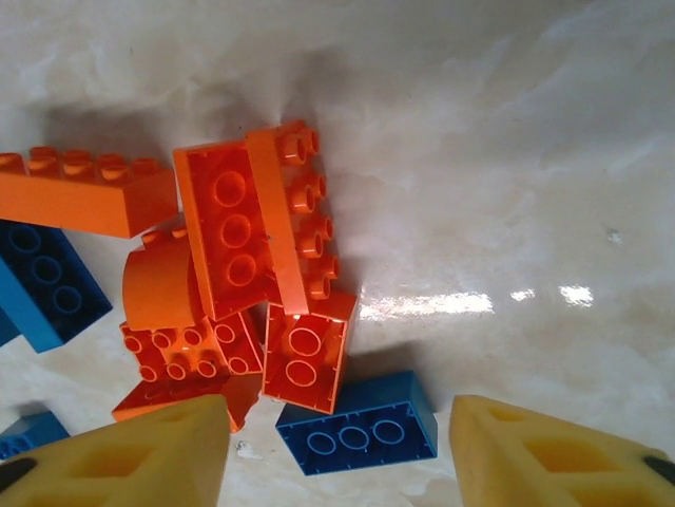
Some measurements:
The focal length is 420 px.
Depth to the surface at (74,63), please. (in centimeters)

approximately 16.1 cm

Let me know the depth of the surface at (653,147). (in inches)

approximately 5.1 in

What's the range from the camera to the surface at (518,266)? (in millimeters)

approximately 154 mm

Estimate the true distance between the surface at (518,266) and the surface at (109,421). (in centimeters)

approximately 24.4 cm

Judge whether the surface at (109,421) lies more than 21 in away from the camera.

no

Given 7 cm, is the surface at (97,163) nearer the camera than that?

no

